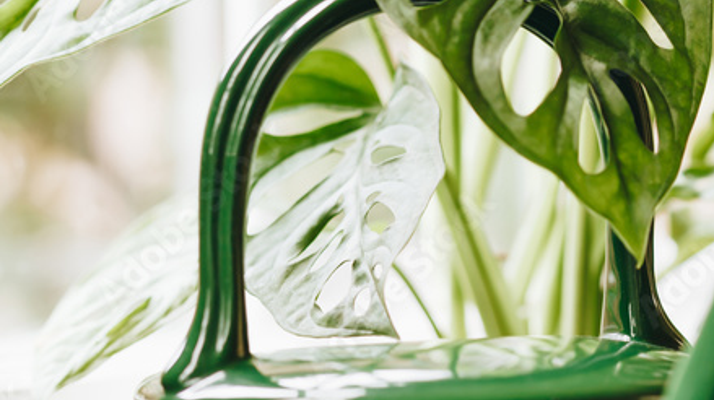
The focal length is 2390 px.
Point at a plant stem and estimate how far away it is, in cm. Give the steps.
Position in the image: (477, 264)
Edge pixels: (444, 173), (506, 334)
Apparent size = √((506 − 444)² + (334 − 173)²) = 173 px
True size ≈ 5.1 cm
Distance from the camera = focal length × true size ÷ apparent size = 2390 × 5.1 ÷ 173 = 70.5 cm
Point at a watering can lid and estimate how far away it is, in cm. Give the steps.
Position in the image: (426, 379)
Edge pixels: (139, 394), (670, 365)
Apparent size = √((670 − 139)² + (394 − 365)²) = 532 px
True size ≈ 13.1 cm
Distance from the camera = focal length × true size ÷ apparent size = 2390 × 13.1 ÷ 532 = 58.9 cm
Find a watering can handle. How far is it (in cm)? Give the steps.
Position in the image: (241, 142)
Edge pixels: (202, 161), (646, 132)
Apparent size = √((646 − 202)² + (161 − 132)²) = 445 px
True size ≈ 11.1 cm
Distance from the camera = focal length × true size ÷ apparent size = 2390 × 11.1 ÷ 445 = 59.6 cm
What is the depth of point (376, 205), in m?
0.582
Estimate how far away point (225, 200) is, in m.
0.591
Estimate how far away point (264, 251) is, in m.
0.605
